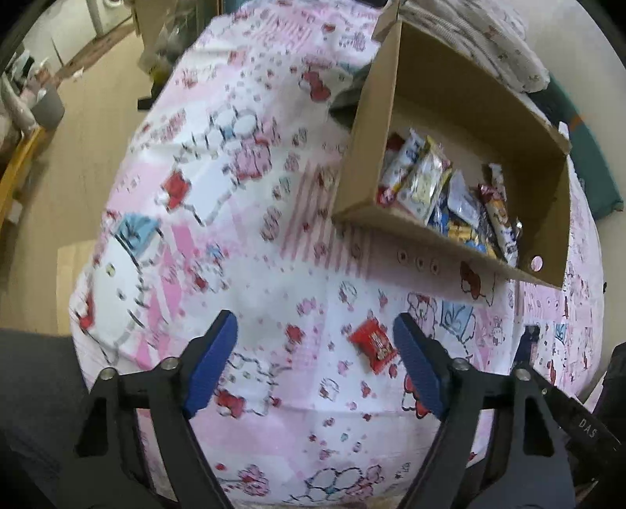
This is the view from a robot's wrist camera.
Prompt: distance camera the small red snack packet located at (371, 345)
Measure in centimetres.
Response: Depth: 18.3 centimetres.

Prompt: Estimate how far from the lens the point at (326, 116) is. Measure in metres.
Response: Close to 0.248 metres.

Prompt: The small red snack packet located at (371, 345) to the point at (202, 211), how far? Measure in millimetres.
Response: About 178 millimetres.

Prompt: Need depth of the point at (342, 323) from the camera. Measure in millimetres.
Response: Somewhere near 195 millimetres.

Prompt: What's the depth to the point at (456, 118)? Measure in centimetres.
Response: Depth: 23.3 centimetres.

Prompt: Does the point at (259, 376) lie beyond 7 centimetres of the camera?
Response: Yes.

